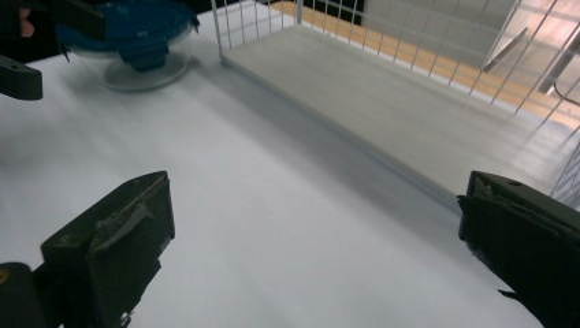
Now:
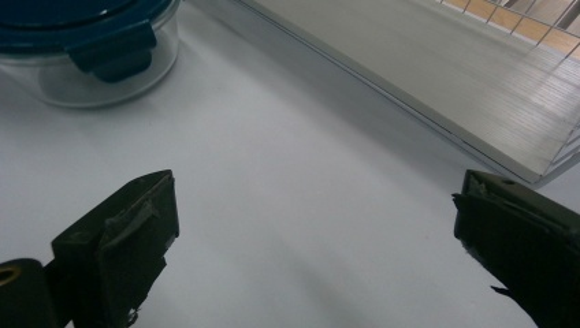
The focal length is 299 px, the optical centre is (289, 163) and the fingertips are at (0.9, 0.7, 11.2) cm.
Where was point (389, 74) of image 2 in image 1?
[384, 144]
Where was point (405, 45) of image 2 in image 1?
[398, 117]
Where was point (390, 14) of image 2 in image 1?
[383, 88]
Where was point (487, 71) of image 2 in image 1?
[472, 139]
